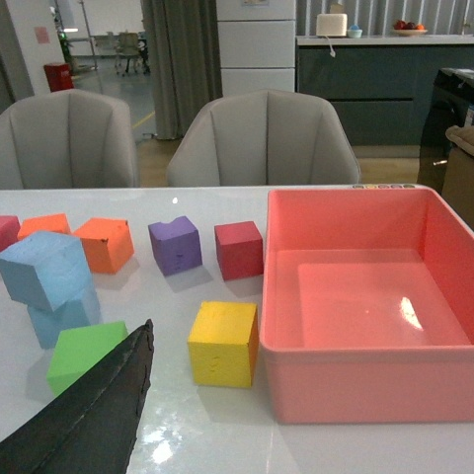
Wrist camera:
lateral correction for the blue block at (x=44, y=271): 23.9 cm left
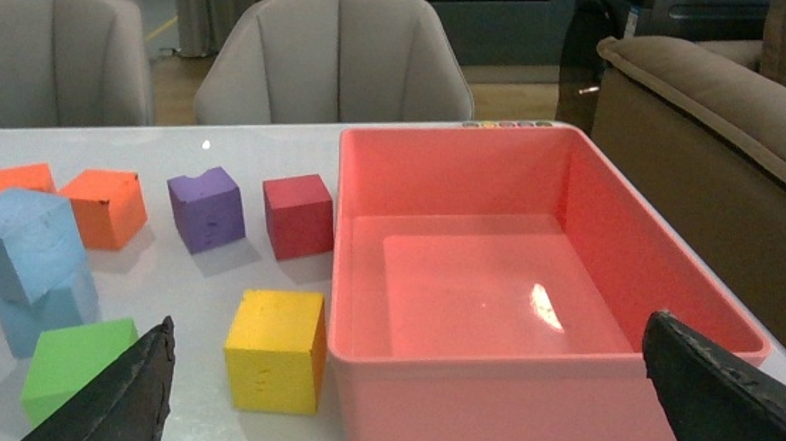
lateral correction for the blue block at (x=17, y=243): 23.9 cm left
